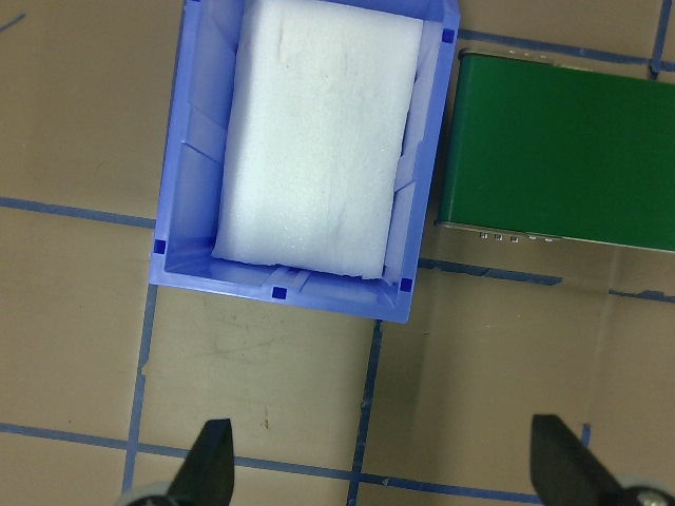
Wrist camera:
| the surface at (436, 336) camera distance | 0.518 metres |
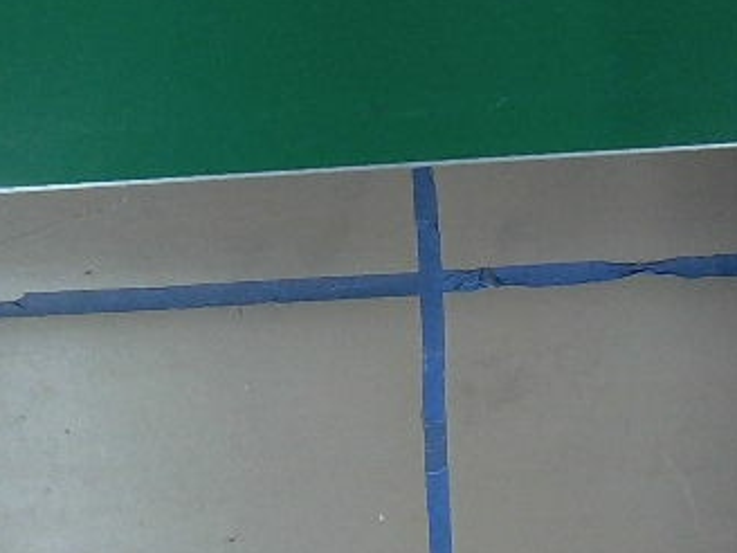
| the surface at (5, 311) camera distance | 0.448 metres |
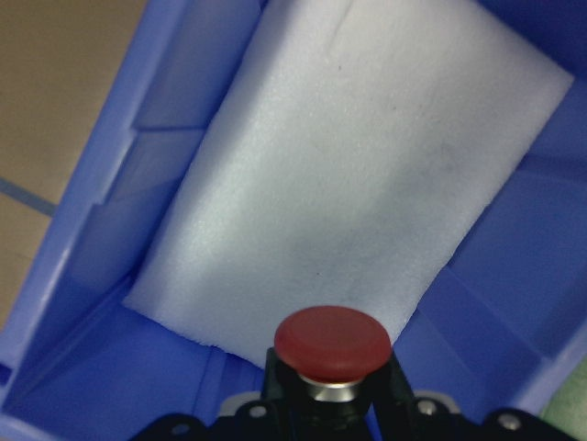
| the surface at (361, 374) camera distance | 0.141 metres |
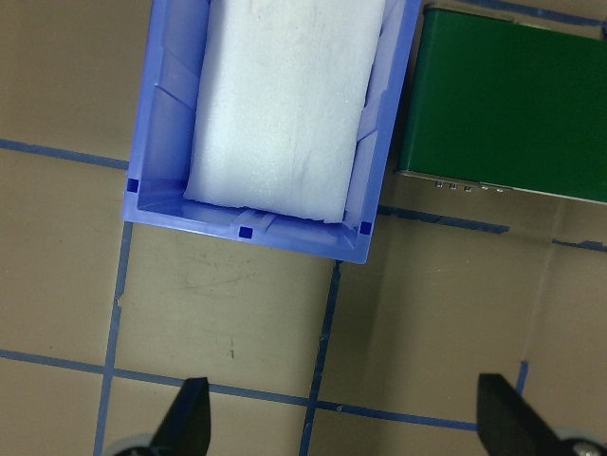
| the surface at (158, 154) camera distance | 0.380 metres |
